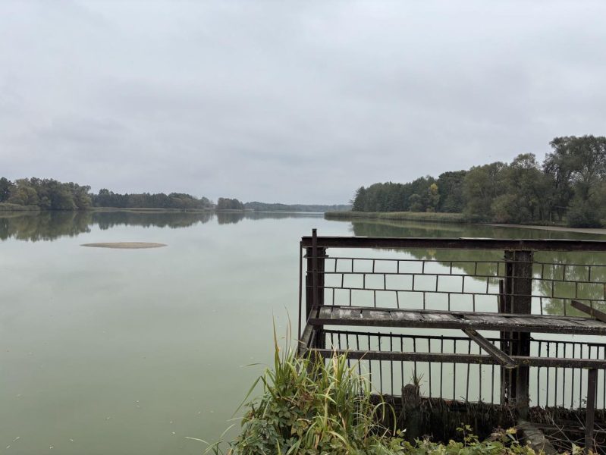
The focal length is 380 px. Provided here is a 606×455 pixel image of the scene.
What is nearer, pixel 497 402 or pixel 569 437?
pixel 569 437

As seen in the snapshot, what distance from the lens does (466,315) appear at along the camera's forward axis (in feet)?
13.5

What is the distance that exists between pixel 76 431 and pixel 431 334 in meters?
6.02

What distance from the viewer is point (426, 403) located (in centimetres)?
408

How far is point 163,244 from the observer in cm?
2614

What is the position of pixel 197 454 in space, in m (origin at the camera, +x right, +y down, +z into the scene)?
(-1.13, 2.44, 4.07)

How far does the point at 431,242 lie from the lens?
4520mm

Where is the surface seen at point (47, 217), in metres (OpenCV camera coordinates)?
(-41.82, -1.68, 61.97)

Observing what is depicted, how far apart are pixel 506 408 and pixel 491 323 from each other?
100 cm

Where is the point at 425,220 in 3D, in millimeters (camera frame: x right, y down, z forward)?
(20091, -1185, 62312)

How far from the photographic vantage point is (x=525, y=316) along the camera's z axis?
4152mm

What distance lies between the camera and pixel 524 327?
3.68 meters

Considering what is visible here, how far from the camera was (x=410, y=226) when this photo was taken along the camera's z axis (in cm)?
4834

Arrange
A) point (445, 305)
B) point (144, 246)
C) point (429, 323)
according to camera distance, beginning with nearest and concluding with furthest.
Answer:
point (429, 323) → point (445, 305) → point (144, 246)

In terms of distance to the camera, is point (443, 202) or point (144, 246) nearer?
point (144, 246)

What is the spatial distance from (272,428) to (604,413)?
3.88m

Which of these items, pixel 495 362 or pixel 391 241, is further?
pixel 391 241

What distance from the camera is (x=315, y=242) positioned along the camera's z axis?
14.6 feet

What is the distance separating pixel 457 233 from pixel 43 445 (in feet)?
121

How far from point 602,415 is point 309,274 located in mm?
3378

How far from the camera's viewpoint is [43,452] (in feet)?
13.4

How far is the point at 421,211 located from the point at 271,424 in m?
75.3

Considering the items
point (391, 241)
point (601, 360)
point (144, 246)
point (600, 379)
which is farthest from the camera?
point (144, 246)
